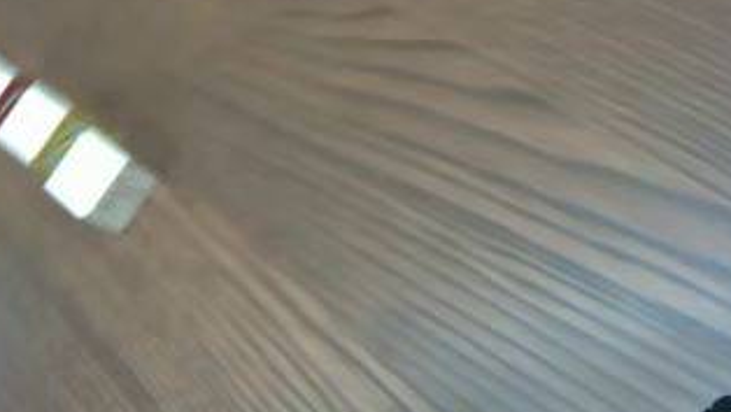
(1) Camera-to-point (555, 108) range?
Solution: Point (555, 108) sits about 29.3 centimeters away.
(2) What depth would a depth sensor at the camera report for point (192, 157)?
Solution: Close to 34.4 centimeters.
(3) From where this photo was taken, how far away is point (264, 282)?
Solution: Approximately 31.2 centimeters.
